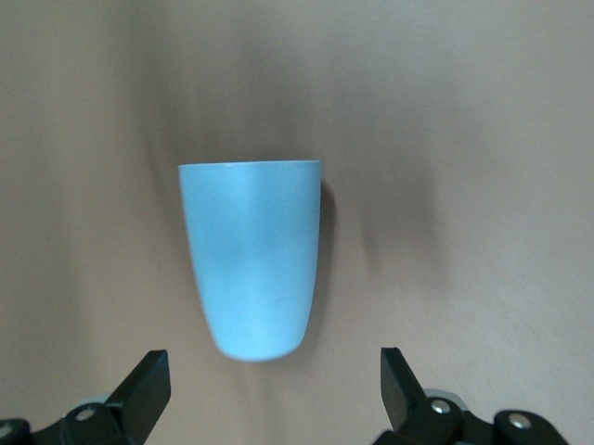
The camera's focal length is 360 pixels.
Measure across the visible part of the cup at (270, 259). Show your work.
Real span ~ 6.2 cm
Opposite edges: (192, 263), (316, 258)
Span in pixels = sqrt((316 - 192)**2 + (263 - 258)**2) = 124 px
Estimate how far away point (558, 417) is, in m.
0.184
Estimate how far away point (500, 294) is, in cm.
19.0
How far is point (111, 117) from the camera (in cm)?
27.1
